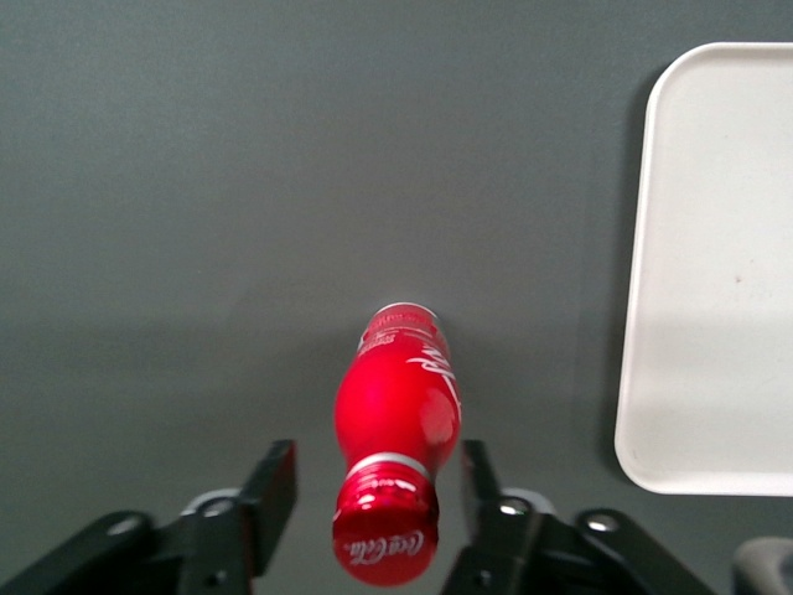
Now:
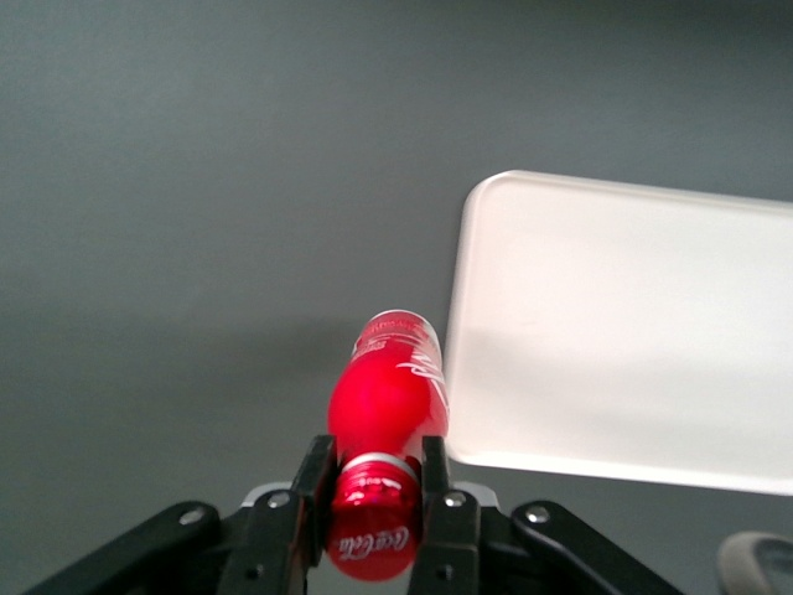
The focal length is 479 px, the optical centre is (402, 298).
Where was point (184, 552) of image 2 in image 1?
on the gripper
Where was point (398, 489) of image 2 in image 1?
moved
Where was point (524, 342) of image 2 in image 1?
[734, 309]
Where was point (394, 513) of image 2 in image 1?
moved
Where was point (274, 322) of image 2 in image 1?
[362, 309]
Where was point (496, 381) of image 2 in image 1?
[692, 369]
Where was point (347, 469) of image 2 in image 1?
moved
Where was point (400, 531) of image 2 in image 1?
moved
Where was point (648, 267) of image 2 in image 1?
out of view
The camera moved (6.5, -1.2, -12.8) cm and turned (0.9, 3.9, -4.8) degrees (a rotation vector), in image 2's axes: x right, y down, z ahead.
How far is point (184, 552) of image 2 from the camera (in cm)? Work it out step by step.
Same point in image 1: it moves with the camera, so can't triangulate
Estimated depth ≈ 9.8 cm
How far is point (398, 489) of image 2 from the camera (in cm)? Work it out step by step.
Same point in image 1: it moved, so can't triangulate
Estimated depth ≈ 12.5 cm
